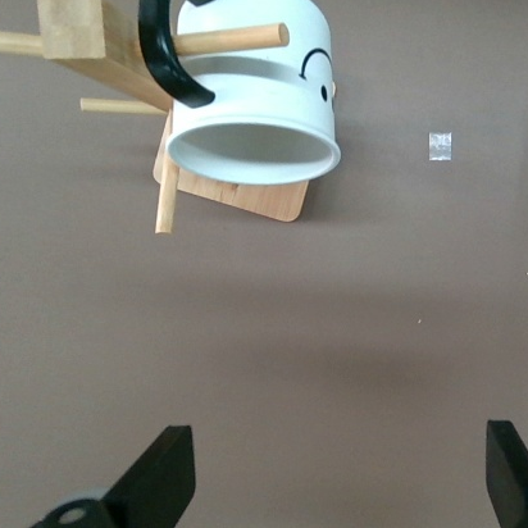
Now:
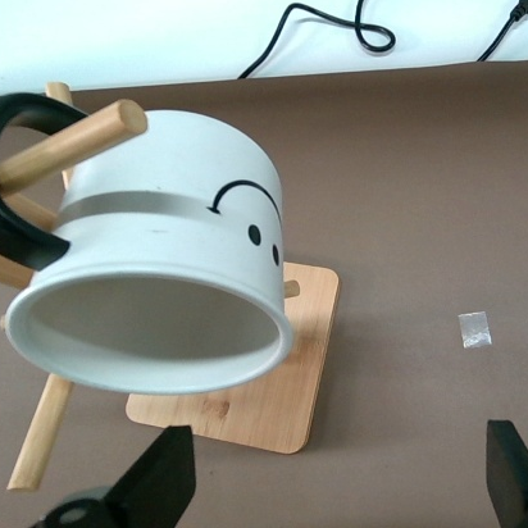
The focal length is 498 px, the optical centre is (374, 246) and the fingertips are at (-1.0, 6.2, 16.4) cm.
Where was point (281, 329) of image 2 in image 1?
[333, 156]
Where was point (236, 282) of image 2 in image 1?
[317, 130]
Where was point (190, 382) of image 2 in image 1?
[256, 176]
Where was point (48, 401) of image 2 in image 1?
[168, 180]
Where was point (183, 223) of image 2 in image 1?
[286, 87]
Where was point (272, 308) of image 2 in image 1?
[334, 145]
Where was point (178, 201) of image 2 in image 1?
[281, 69]
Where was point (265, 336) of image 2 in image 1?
[316, 156]
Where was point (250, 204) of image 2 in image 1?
[321, 68]
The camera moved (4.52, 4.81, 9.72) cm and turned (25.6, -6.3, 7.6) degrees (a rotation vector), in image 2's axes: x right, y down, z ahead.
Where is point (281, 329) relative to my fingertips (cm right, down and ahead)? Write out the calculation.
Same point in image 1: (333, 156)
Lens distortion: small
Corrected for the turn = (333, 156) rotated by (-25.6, 6.3, -7.6) degrees = (392, 385)
Shift in x = 392 - 281 = 111 px
Pixels from centre = 392 - 374 = 18 px
Depth = (focal length · move right - pixels from centre · move ahead) / shift = (498 · 4.52 - 18 · 9.72) / 111 = (2250.96 - 174.96) / 111 = 2076 / 111 = 18.7 cm
Right of the camera = (x - centre x) · depth / focal length = (281 - 374) · 18.7 / 498 = -3.5 cm
Down from the camera = (y - centre y) · depth / focal length = (329 - 246) · 18.7 / 498 = 3.1 cm
From the fingertips = (right, down, depth) - fingertips = (-3.5, 3.1, 18.7) - (-1.0, 6.2, 16.4) = (-2.5, -3.1, 2.3) cm
Is that point where the fingertips would close? no
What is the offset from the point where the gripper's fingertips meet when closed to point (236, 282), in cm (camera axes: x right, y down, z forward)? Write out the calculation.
Same point in image 1: (317, 130)
Lens distortion: small
Corrected for the turn = (317, 130) rotated by (-25.6, 6.3, -7.6) degrees = (373, 361)
Shift in x = 373 - 236 = 137 px
Pixels from centre = 373 - 374 = -1 px
Depth = (focal length · move right - pixels from centre · move ahead) / shift = (498 · 4.52 - (-1) · 9.72) / 137 = (2250.96 - (-9.72)) / 137 = 2260.68 / 137 = 16.5 cm
Right of the camera = (x - centre x) · depth / focal length = (236 - 374) · 16.5 / 498 = -4.6 cm
Down from the camera = (y - centre y) · depth / focal length = (282 - 246) · 16.5 / 498 = 1.2 cm
From the fingertips = (right, down, depth) - fingertips = (-4.6, 1.2, 16.5) - (-1.0, 6.2, 16.4) = (-3.6, -5.0, 0.1) cm
Is that point where the fingertips would close? no
